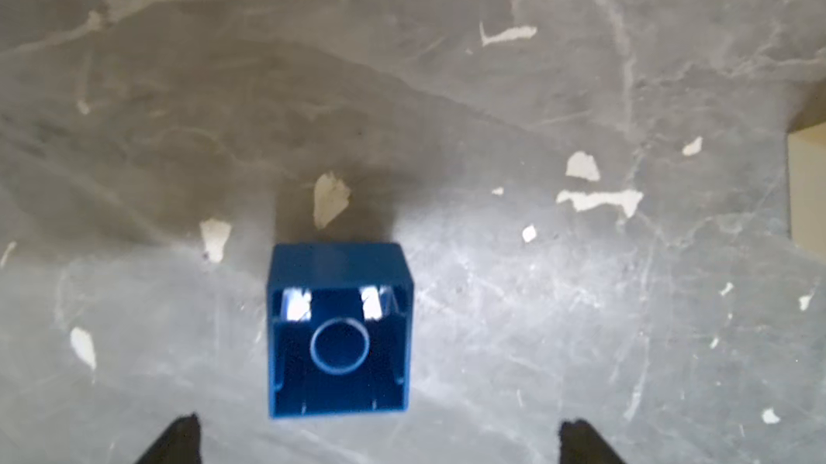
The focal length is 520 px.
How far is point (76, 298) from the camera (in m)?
0.128
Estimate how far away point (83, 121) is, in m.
0.118
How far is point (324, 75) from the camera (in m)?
0.122
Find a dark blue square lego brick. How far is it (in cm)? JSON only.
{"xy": [339, 297], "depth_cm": 11.3}
